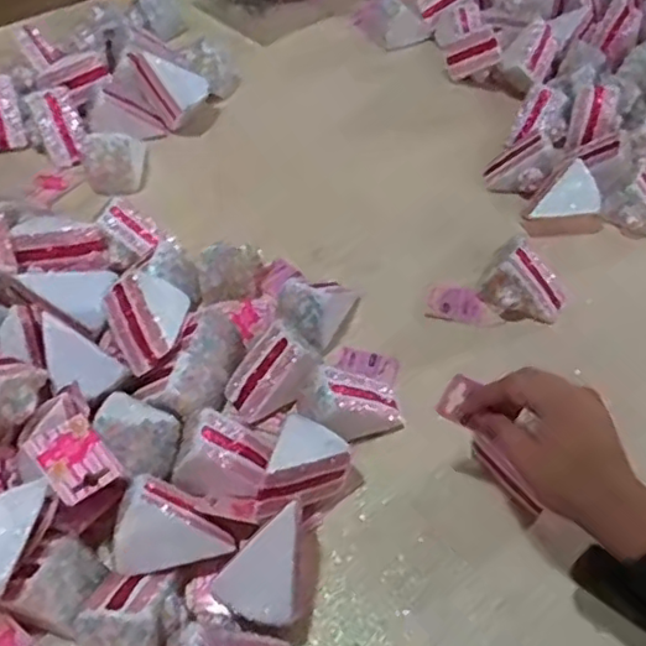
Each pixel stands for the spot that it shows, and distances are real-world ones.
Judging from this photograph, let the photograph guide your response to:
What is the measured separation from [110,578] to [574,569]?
0.348 meters

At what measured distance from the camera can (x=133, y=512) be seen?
0.541 m

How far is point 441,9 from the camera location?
1039mm

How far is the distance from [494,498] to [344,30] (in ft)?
2.658

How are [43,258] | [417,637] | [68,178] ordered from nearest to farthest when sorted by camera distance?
1. [417,637]
2. [43,258]
3. [68,178]

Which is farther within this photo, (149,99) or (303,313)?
(149,99)

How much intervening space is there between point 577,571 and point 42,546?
15.62 inches

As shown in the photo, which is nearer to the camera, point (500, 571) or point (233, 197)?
point (500, 571)

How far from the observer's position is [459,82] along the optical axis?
3.441 feet

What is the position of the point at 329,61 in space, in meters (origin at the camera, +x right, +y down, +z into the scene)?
(0.015, -0.421, 1.160)

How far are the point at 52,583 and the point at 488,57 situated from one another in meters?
0.841

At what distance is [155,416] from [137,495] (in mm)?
71

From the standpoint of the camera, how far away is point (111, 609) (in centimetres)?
51.1

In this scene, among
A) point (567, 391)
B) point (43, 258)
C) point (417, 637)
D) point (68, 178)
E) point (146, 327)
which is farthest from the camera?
point (68, 178)

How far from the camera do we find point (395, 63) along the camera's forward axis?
3.650ft

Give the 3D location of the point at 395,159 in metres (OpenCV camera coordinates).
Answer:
(0.084, -0.185, 0.802)

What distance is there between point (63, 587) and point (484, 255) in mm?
546

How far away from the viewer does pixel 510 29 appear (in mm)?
1026

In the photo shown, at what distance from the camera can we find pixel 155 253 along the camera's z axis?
28.19 inches

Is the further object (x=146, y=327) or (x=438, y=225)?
(x=438, y=225)

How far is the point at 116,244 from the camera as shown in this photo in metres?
0.762

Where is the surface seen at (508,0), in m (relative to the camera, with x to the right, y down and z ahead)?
(0.289, -0.500, 1.086)

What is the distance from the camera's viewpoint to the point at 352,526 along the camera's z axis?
60.5 centimetres
